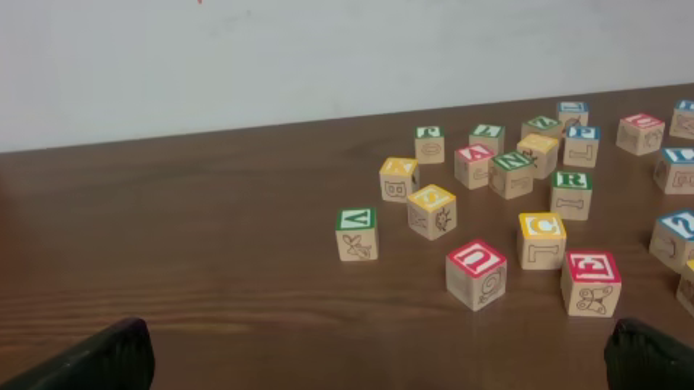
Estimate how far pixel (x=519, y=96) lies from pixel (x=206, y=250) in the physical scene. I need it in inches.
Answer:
16.8
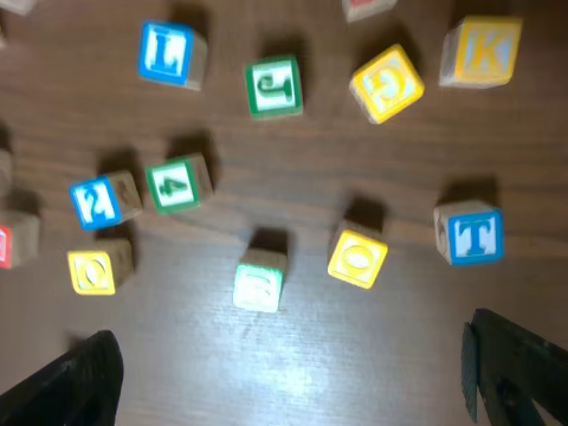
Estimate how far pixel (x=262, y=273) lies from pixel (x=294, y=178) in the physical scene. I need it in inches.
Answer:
2.6
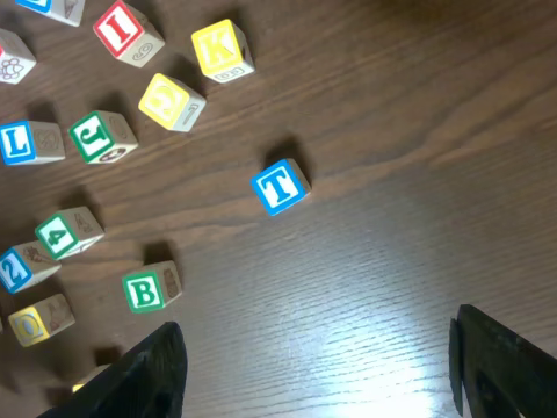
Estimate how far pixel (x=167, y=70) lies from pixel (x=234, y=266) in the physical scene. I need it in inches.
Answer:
6.5
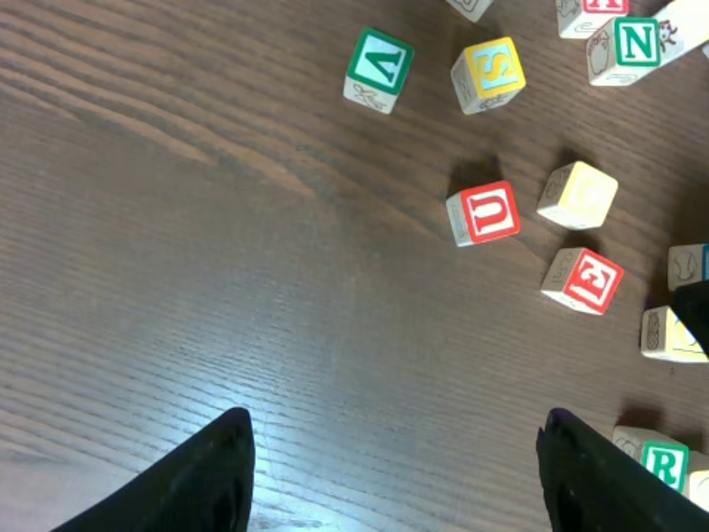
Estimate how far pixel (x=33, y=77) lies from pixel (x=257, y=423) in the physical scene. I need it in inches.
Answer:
9.0
